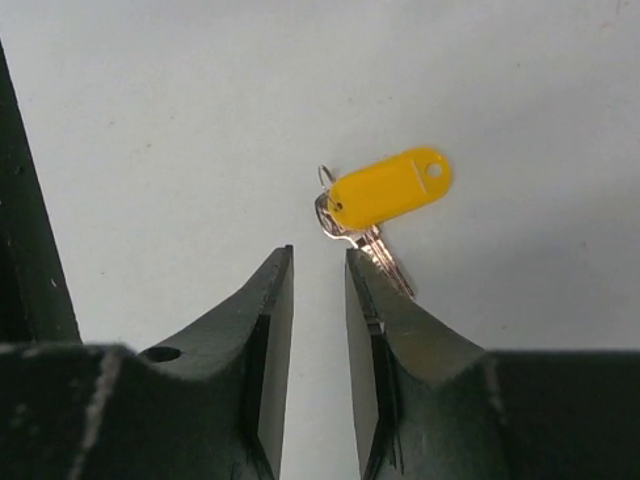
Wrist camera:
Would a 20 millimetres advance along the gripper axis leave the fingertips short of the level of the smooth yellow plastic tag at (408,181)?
Yes.
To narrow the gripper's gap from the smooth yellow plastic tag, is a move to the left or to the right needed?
right
